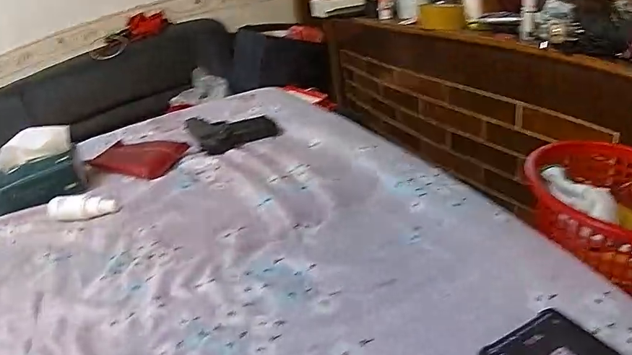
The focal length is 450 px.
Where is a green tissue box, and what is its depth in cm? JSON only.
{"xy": [36, 179], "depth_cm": 52.2}
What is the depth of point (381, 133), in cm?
122.9
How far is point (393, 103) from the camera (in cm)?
110.6
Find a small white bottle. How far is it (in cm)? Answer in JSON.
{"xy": [80, 208], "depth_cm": 47.8}
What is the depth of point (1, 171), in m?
0.541
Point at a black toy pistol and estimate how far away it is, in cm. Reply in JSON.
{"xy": [232, 133], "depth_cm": 60.4}
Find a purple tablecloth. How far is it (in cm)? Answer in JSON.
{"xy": [190, 312], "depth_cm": 32.7}
